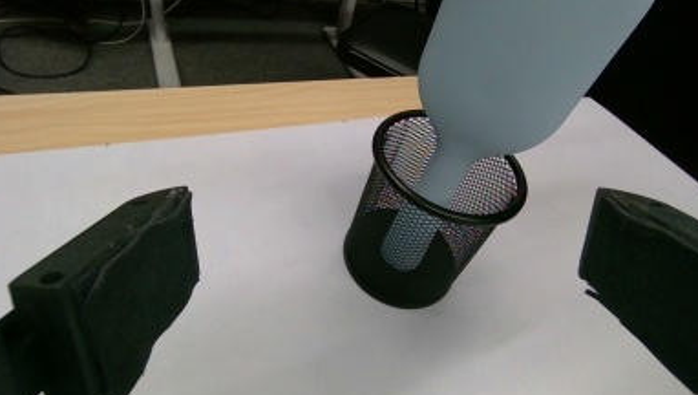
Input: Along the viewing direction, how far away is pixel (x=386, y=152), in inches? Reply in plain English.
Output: The depth of pixel (x=386, y=152) is 9.9 inches.
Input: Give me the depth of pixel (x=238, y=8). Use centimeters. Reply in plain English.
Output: Measured from the camera, pixel (x=238, y=8) is 186.5 centimeters away.
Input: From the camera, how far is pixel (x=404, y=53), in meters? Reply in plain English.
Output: Looking through the camera, pixel (x=404, y=53) is about 0.994 meters away.
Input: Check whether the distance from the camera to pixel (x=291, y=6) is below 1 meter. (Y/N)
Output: N
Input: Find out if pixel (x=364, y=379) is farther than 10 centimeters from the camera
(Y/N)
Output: Y
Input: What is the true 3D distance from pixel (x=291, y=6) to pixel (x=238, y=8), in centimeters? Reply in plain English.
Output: The vector from pixel (x=291, y=6) to pixel (x=238, y=8) has a length of 27.1 centimeters.
